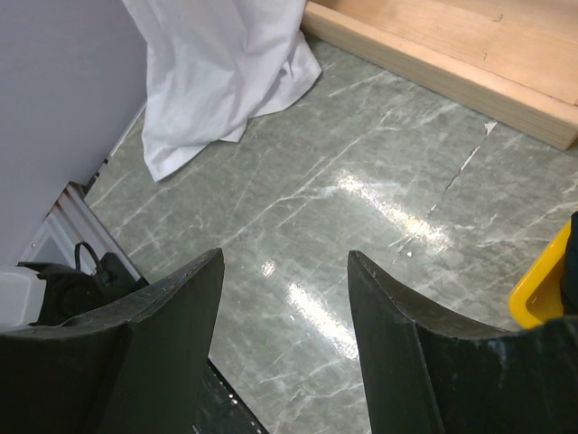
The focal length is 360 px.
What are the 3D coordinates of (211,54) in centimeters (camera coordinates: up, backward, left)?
(21.8, -48.0, 11.4)

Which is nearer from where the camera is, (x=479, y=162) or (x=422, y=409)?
(x=422, y=409)

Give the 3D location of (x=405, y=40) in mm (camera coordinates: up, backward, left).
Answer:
(188, -379, -118)

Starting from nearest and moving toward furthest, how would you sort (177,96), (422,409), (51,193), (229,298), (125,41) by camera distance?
1. (422,409)
2. (229,298)
3. (177,96)
4. (125,41)
5. (51,193)

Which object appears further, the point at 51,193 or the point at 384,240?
the point at 51,193

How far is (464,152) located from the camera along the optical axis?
37.8cm

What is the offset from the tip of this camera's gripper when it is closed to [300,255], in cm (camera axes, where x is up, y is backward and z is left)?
(-3.1, -28.1, -1.1)

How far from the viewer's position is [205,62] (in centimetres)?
49.1

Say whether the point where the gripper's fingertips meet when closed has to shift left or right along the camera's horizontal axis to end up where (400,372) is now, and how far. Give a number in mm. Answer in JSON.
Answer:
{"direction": "right", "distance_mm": 27}

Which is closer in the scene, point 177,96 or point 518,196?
point 518,196

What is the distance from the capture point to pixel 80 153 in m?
0.643

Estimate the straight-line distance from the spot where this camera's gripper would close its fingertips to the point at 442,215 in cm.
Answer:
27.5

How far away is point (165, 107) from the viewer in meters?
0.529

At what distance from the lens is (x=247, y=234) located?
1.542ft

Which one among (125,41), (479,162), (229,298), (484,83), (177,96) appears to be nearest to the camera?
(484,83)

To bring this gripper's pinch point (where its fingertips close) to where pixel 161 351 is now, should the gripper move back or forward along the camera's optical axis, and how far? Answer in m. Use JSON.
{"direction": "back", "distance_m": 0.066}

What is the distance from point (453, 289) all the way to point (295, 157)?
24.6cm

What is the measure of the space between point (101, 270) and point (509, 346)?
2.021 ft

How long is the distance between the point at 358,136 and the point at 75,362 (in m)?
0.415

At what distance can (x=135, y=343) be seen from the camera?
0.070 m

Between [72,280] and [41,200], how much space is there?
1.055 feet

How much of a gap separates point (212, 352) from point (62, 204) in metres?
0.430

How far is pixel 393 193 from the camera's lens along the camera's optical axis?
400mm

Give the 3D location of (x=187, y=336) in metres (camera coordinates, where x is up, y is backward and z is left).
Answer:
(-0.035, -0.102, 0.031)

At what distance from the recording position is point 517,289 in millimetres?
278

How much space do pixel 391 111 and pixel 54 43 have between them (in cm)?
50.5

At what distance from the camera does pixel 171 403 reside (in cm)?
9.0
